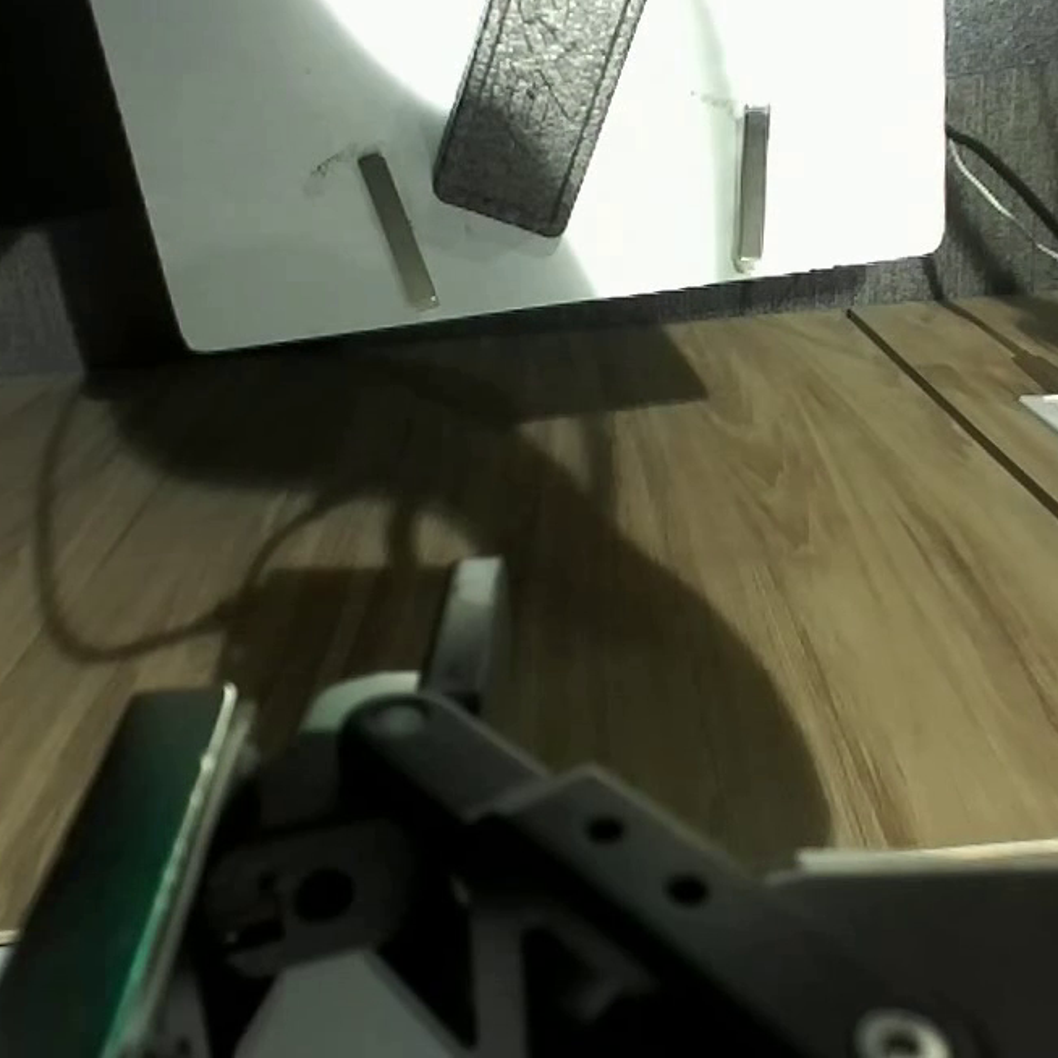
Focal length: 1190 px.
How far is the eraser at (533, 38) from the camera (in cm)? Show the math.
Physical span ≈ 5.1 cm
Opposite edges: (483, 22), (624, 69)
Apparent span = √((624 − 483)² + (69 − 22)²) = 149 px
Distance = focal length × physical span / apparent span = 1190 × 5.1 / 149 = 40.7 cm
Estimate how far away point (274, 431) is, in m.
1.017
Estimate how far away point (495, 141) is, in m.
0.419
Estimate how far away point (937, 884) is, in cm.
9.5
